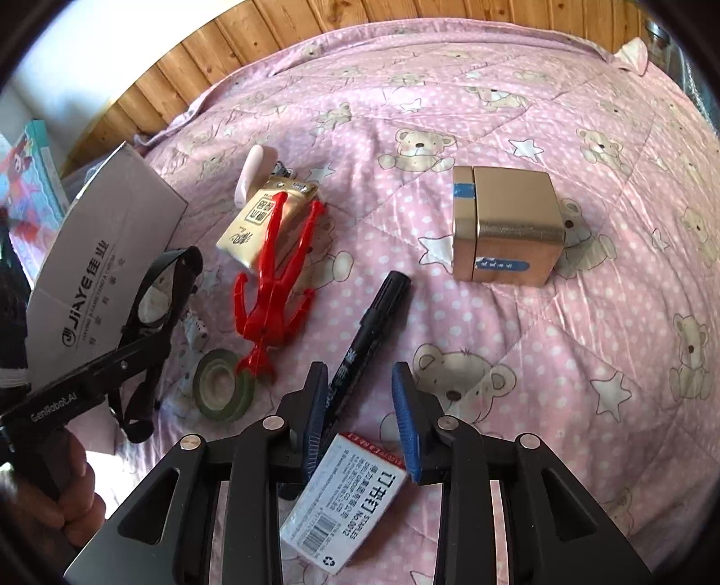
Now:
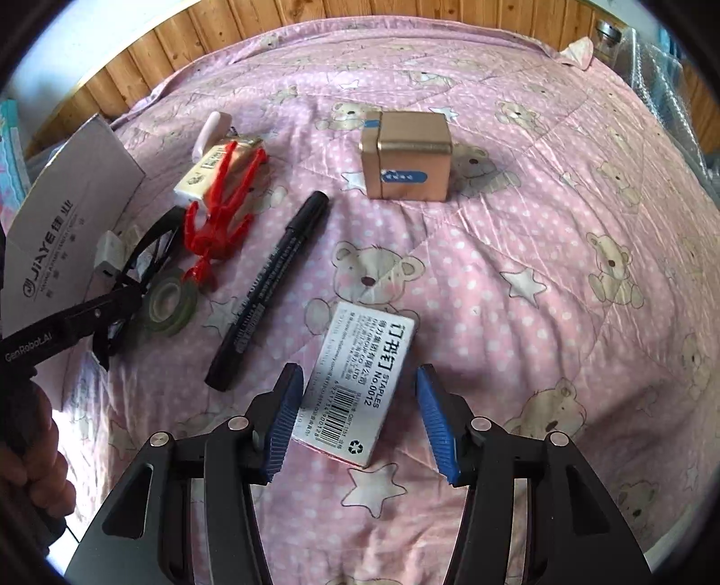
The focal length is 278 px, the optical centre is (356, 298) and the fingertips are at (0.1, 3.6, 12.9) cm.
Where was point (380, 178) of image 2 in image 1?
[473, 264]
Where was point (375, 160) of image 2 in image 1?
[472, 244]
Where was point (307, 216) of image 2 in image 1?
[386, 309]
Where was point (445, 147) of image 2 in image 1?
[558, 234]
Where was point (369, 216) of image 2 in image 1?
[456, 306]
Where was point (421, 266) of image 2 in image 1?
[512, 378]
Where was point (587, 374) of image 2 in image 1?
[645, 482]
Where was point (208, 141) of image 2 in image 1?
[251, 183]
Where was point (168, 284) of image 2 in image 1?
[219, 365]
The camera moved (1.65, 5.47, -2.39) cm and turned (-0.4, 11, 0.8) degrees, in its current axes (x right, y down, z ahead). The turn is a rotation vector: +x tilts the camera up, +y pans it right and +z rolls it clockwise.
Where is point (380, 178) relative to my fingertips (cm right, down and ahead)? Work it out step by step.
Same point in image 1: (473, 264)
Lens distortion: too large to triangulate
Estimated depth ≈ 15.7 cm
Right of the camera ≈ 1.5 cm
Down from the camera ≈ -7.3 cm
From the fingertips = (right, down, depth) - fingertips = (1.5, -7.3, 15.7) - (0.1, 3.6, 12.9) = (1.4, -10.9, 2.8) cm
Would the fingertips close on that exact spot? no
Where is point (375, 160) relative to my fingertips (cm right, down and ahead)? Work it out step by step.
Same point in image 1: (472, 244)
Lens distortion: too large to triangulate
Estimated depth ≈ 14.4 cm
Right of the camera ≈ 1.1 cm
Down from the camera ≈ -7.9 cm
From the fingertips = (right, down, depth) - fingertips = (1.1, -7.9, 14.4) - (0.1, 3.6, 12.9) = (1.0, -11.5, 1.5) cm
Would the fingertips close on that exact spot? no
